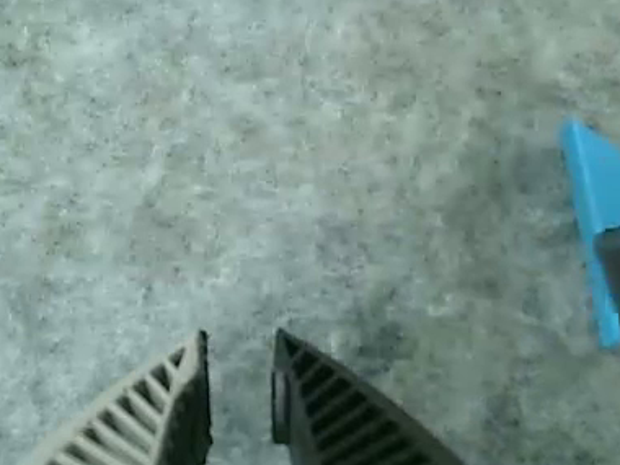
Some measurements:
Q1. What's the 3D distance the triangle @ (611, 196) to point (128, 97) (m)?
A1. 0.099m

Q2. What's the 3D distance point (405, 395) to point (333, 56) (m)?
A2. 0.071m

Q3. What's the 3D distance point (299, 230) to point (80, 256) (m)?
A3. 0.044m

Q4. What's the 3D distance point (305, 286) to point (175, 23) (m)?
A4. 0.062m

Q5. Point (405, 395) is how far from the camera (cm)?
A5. 14.4cm

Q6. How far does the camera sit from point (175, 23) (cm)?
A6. 15.7cm

